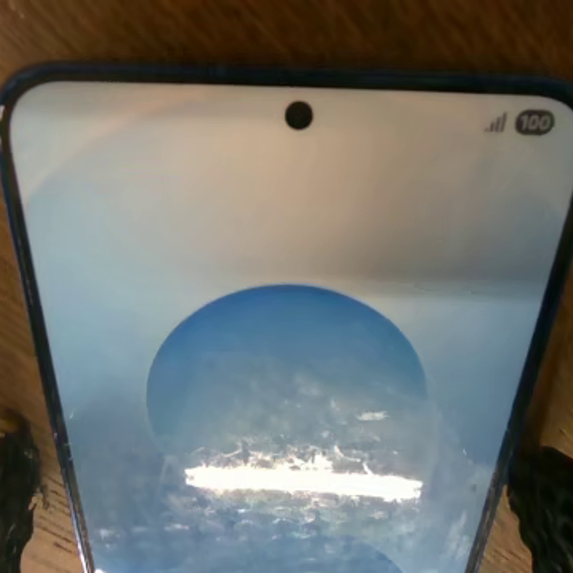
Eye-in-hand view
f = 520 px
Operator: Determine whether the phone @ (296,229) is within 9.3 centimetres of the end-effector fingertips. Reply YES or NO.
Robot: YES
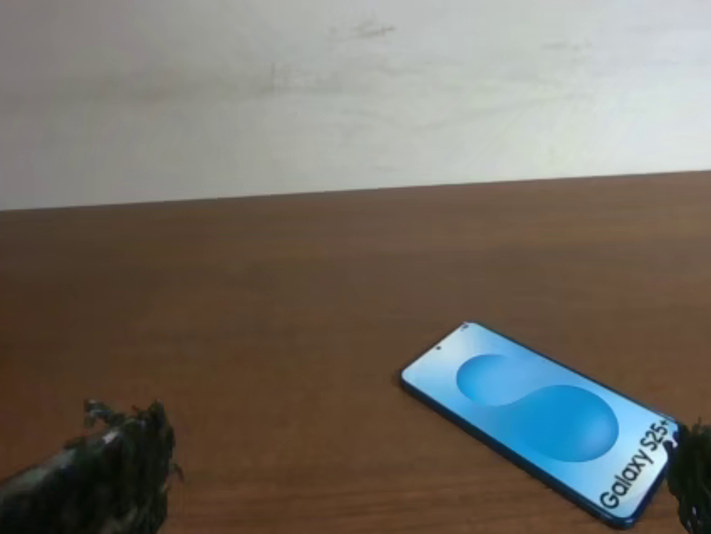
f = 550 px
Operator: Determine whether the phone is within 10 centimetres of the end-effector fingertips. Reply YES or NO.
Robot: NO
